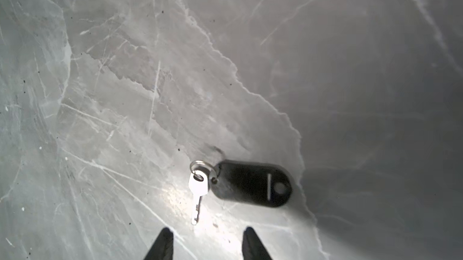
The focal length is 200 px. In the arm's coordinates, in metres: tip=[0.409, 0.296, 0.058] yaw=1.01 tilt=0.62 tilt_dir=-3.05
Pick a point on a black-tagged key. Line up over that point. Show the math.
Black-tagged key: at (234, 182)
Where the gripper would land: (227, 207)
Offset right in the picture ≈ 0.005 m
Offset up in the picture ≈ 0.016 m
Picture right, in the arm's axes = (cos(yaw), sin(yaw)) = (cos(1.01), sin(1.01)) = (0.532, 0.847)
Picture up, in the arm's axes = (-sin(yaw), cos(yaw)) = (-0.847, 0.532)
Move = offset right · picture right + offset up · picture up = 0.005 · (0.532, 0.847) + 0.016 · (-0.847, 0.532) = (-0.011, 0.013) m
New position = tip + move = (0.409, 0.296) + (-0.011, 0.013) = (0.398, 0.309) m
Length of the move = √((-0.011)² + 0.013²) = 0.017 m
Lined up to begin with (within 0.02 m)? 0.017 < 0.02, so yes
